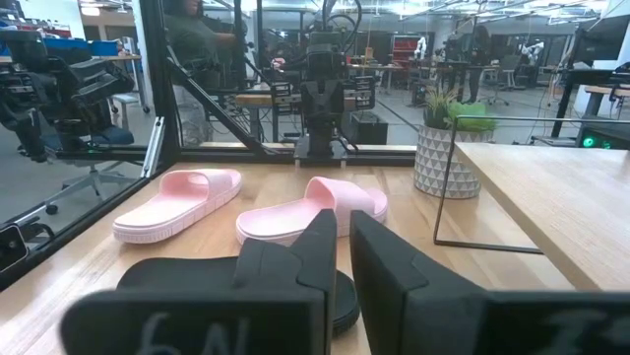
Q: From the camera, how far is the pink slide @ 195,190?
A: 0.523m
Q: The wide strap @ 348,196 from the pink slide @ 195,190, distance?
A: 0.253m
